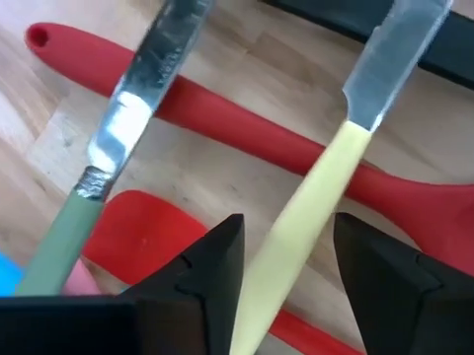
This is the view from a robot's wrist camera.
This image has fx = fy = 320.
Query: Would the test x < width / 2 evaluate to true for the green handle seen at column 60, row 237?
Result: Yes.
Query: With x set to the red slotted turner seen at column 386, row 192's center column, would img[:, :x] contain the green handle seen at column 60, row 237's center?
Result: Yes.
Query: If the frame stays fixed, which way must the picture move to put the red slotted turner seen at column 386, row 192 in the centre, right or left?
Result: Left.
